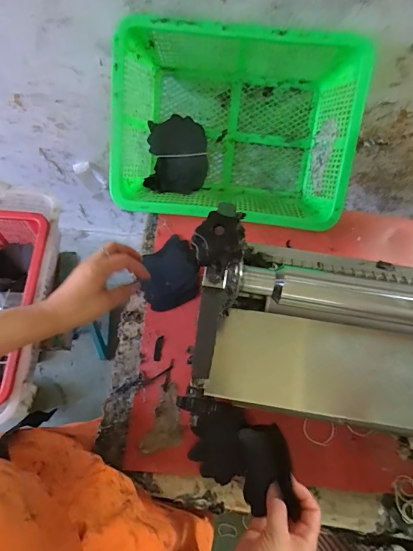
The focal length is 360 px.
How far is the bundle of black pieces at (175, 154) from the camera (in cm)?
66.9
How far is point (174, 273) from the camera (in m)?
0.609
